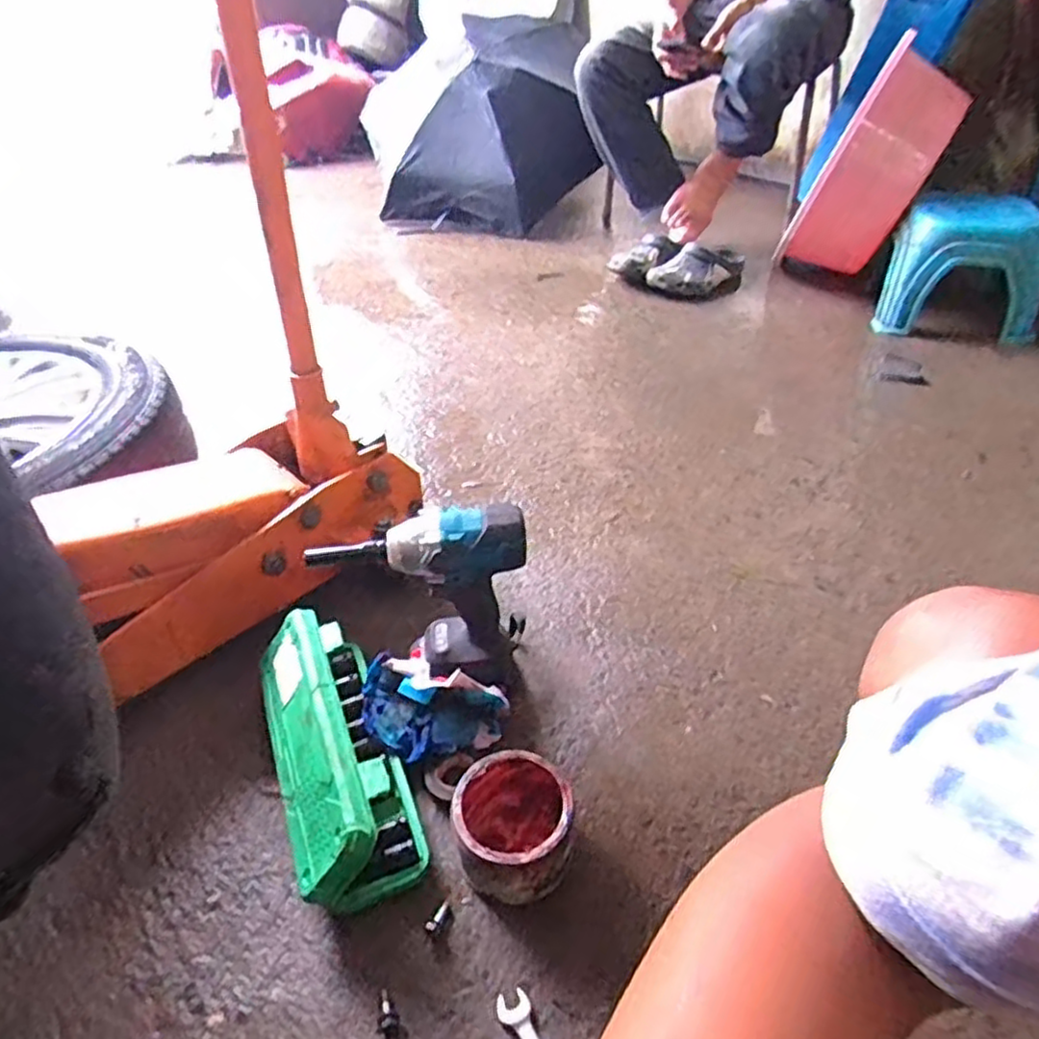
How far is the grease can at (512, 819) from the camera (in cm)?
62.8
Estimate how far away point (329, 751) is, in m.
0.625
